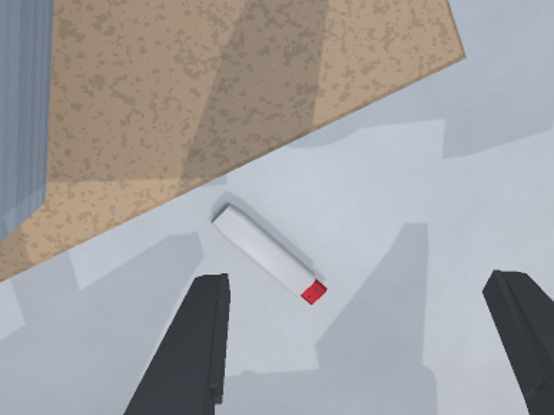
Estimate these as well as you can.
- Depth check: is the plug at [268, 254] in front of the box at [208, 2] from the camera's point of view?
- no
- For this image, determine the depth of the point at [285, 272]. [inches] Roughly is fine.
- 6 in
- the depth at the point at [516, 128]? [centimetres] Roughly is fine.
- 15 cm
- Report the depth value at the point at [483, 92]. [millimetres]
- 146 mm
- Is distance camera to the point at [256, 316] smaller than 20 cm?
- yes
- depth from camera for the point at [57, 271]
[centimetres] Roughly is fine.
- 15 cm
